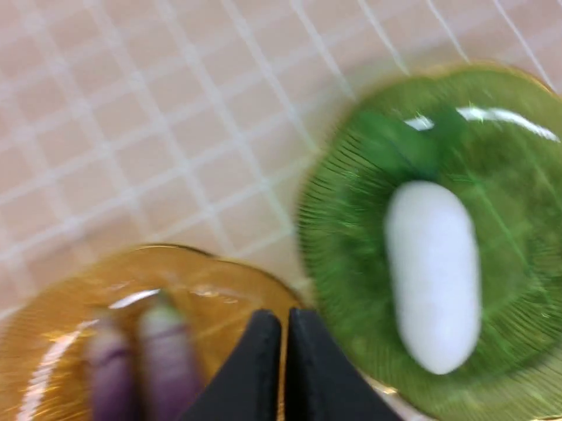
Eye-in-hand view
Pixel [212, 81] lies at roughly 16.6 inches from the camera.
The range from the camera to pixel [323, 92] is 16.7 inches.
Pixel [210, 181] sits 15.8 inches from the camera.
